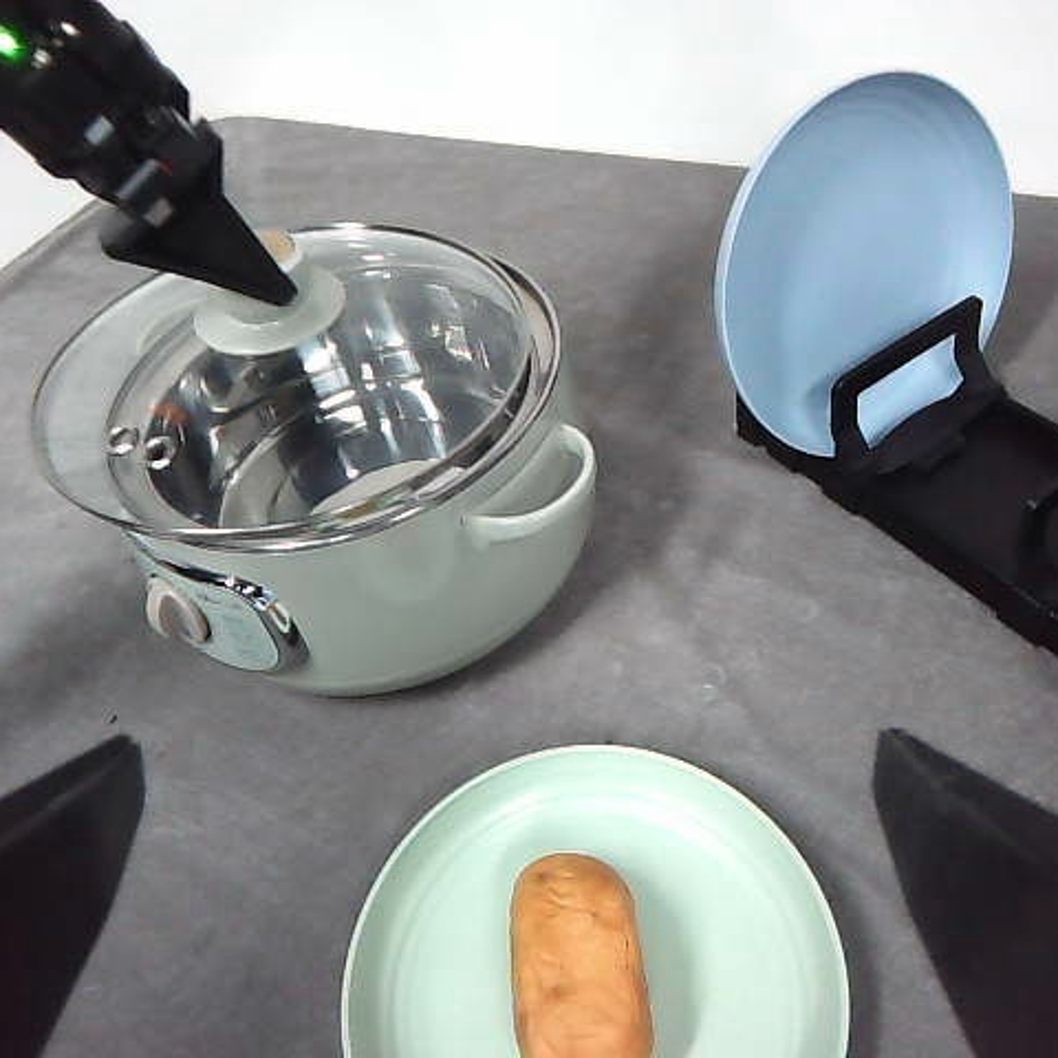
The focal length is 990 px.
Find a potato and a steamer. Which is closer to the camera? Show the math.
Potato: at (578, 955), depth ≈ 36.8 cm
Steamer: at (382, 554), depth ≈ 44.2 cm
Comparison: 36.8 < 44.2
Answer: potato
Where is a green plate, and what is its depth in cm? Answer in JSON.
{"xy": [710, 884], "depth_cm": 42.9}
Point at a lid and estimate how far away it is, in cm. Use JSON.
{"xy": [316, 386], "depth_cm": 60.8}
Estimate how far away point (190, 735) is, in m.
0.542
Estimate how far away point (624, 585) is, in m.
0.557
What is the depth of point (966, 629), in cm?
49.9
